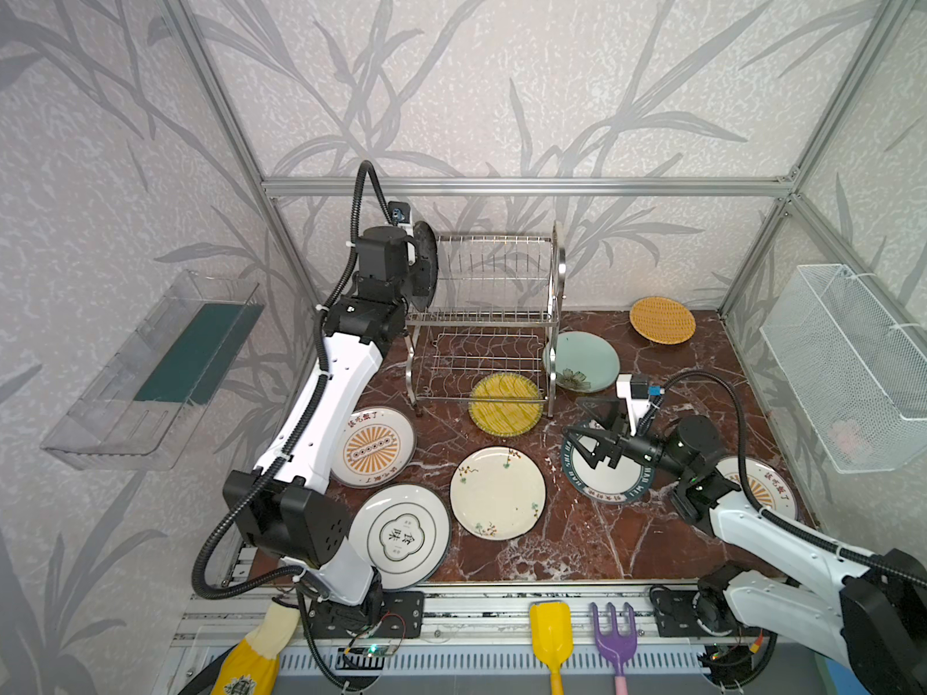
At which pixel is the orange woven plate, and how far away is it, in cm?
(664, 322), 121.3 cm
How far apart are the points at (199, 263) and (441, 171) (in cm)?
52.1
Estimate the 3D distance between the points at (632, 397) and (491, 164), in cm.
61.5
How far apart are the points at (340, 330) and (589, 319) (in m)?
0.838
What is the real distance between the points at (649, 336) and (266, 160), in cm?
102.4
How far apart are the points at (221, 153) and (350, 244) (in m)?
0.559
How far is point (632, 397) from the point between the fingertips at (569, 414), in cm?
11.8
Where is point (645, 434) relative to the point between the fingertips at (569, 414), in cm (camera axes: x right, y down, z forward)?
11.4, 2.5, -5.1
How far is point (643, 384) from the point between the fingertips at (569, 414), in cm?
14.2
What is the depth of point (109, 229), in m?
0.621
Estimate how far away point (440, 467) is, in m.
0.941
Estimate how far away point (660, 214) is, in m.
1.063
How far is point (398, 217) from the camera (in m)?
0.623
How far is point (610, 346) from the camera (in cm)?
113.7
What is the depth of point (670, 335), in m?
1.181
